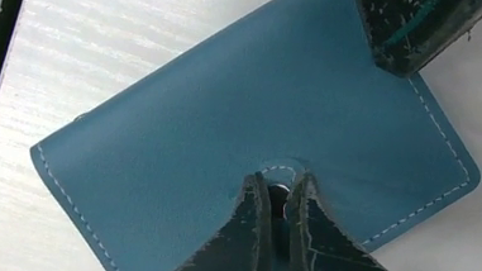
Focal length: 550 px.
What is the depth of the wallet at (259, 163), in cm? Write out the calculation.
Physical size ~ 9.7 cm
Endpoints: (101, 260), (401, 77)
Size in the image = sqrt((401 - 101)**2 + (260 - 77)**2) = 351 px
Distance from the camera = focal length * physical size / size in the image = 550 * 9.7 / 351 = 15.2 cm
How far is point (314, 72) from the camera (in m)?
0.153
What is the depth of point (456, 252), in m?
0.169
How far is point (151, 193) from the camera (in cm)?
14.9
